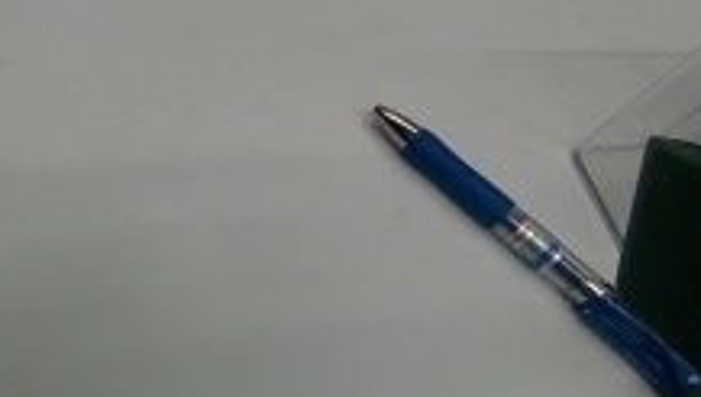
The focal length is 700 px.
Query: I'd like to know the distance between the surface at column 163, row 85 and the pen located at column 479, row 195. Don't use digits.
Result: One hundred nine millimetres
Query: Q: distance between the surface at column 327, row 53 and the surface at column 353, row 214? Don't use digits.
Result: Sixty-six millimetres
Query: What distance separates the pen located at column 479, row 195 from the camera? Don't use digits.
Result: Two hundred thirty-nine millimetres
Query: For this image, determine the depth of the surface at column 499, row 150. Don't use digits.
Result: Two hundred sixty-five millimetres
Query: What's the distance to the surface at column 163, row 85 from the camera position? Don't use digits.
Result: Two hundred eighteen millimetres
